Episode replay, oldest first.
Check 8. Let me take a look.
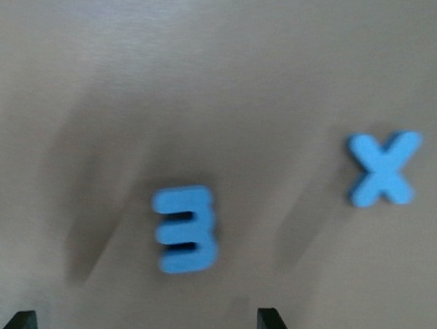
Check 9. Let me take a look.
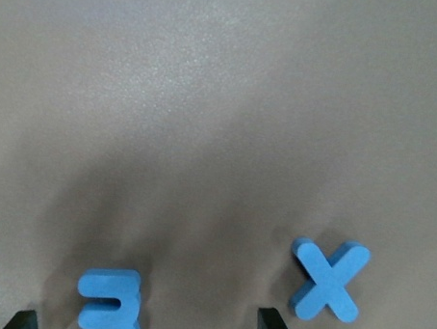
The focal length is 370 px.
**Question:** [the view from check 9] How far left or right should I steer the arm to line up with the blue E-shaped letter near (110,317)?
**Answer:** Left by 13 millimetres.

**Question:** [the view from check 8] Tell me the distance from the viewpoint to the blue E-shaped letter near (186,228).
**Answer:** About 153 millimetres.

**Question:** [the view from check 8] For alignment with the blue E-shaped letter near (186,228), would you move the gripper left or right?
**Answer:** Right.

